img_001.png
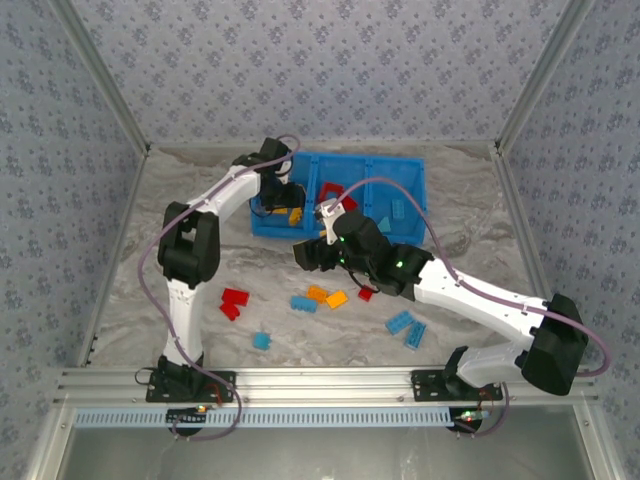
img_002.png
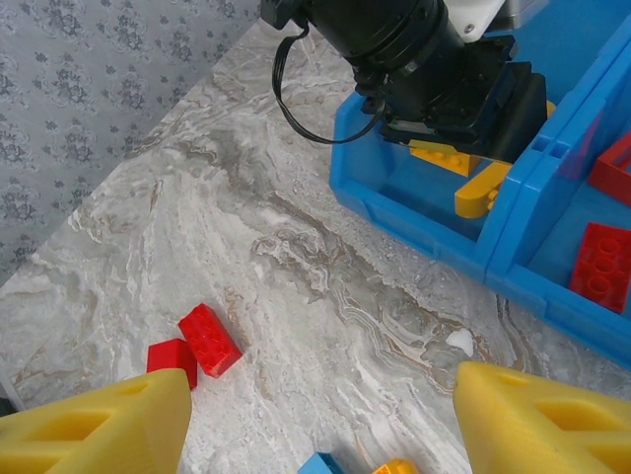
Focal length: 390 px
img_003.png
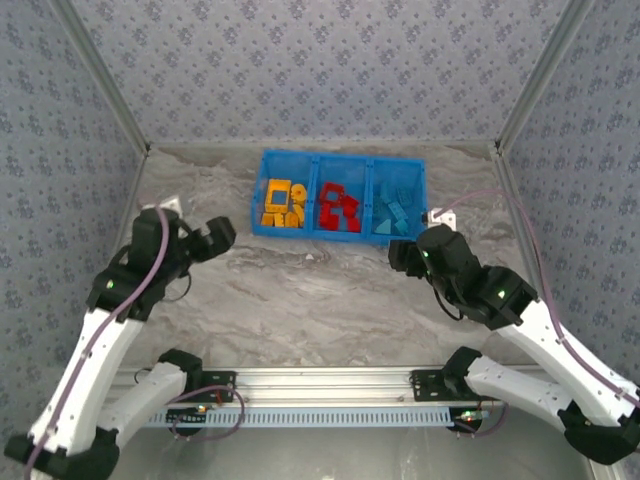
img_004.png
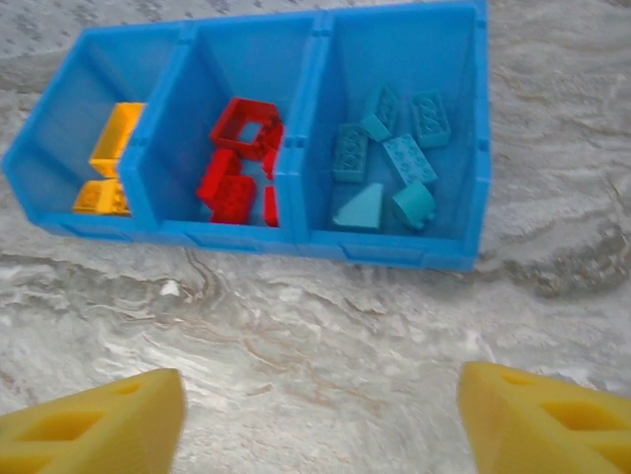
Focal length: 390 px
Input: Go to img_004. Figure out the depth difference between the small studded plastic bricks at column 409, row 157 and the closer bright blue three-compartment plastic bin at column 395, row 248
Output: 74 millimeters
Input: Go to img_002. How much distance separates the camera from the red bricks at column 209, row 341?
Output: 348 millimeters
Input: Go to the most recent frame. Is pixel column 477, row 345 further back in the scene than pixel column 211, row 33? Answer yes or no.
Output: no
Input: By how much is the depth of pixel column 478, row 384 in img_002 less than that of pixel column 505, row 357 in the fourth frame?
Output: 237 millimeters
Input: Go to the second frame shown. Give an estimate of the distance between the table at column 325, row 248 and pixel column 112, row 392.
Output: 308 millimeters
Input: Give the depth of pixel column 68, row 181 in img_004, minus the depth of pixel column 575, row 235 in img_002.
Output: 138 millimeters
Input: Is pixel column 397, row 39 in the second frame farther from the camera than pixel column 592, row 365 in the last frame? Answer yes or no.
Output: no
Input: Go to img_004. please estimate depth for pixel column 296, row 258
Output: 396 millimeters
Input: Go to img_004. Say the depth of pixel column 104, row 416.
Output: 68 millimeters
